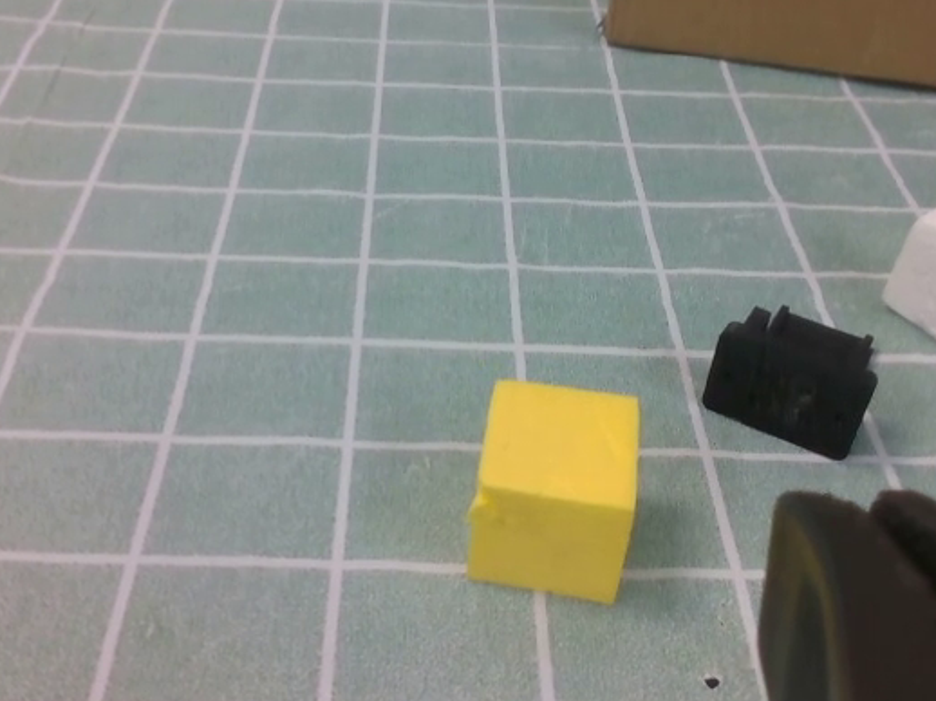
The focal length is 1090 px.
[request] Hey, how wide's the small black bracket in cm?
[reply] 4.0
